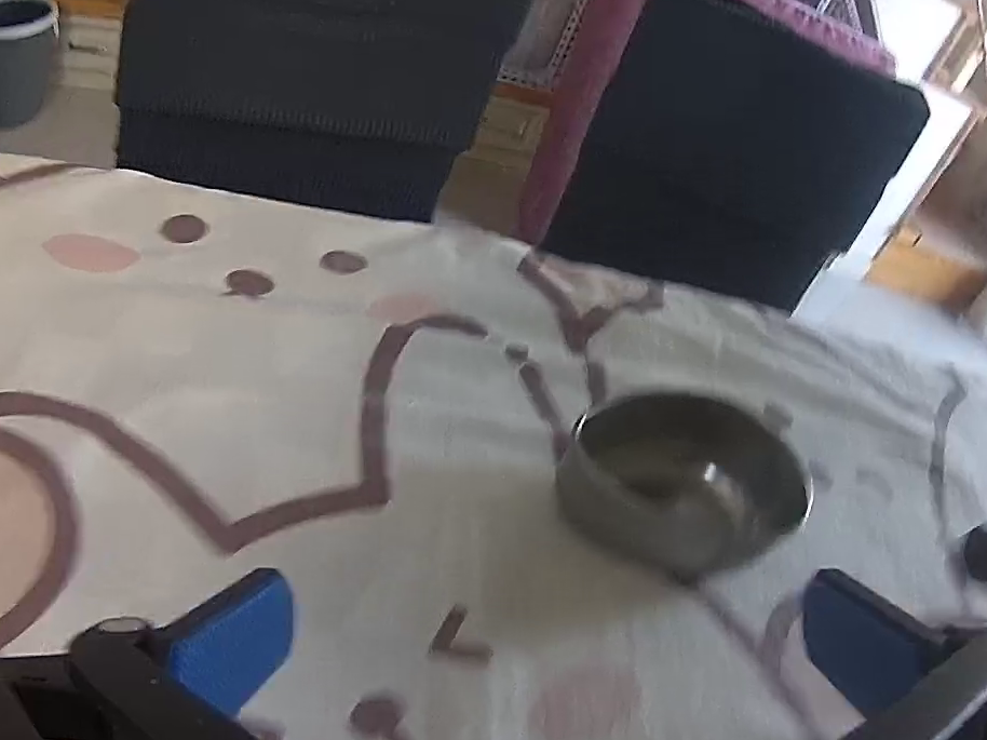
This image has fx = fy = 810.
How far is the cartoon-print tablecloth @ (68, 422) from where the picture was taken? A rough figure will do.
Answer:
Close to 29 centimetres.
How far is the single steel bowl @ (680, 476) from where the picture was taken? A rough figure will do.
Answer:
Close to 38 centimetres.
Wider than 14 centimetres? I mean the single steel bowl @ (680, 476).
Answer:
no
